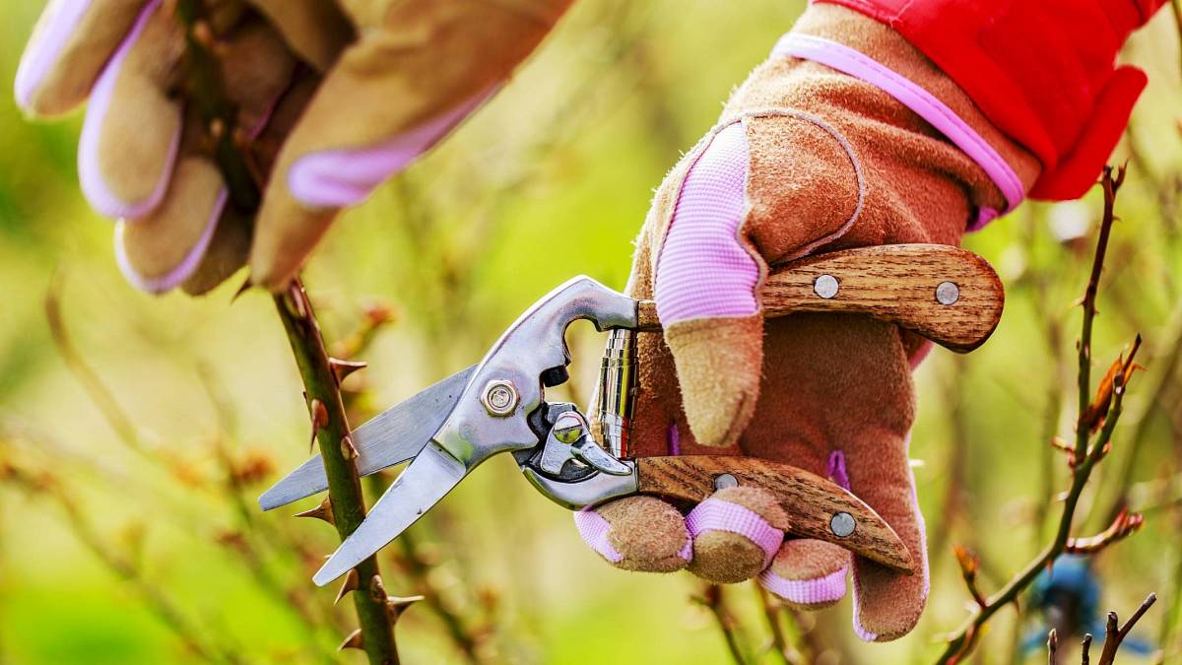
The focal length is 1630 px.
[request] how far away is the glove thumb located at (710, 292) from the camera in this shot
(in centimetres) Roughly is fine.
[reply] 37
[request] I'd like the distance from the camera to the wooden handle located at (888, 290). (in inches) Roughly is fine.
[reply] 16
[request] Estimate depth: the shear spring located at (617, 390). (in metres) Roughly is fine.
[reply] 0.41
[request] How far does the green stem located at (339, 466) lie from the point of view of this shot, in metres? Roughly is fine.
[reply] 0.40
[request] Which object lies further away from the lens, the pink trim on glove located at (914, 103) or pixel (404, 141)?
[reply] pink trim on glove located at (914, 103)
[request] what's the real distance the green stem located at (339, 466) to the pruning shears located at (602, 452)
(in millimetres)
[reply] 65
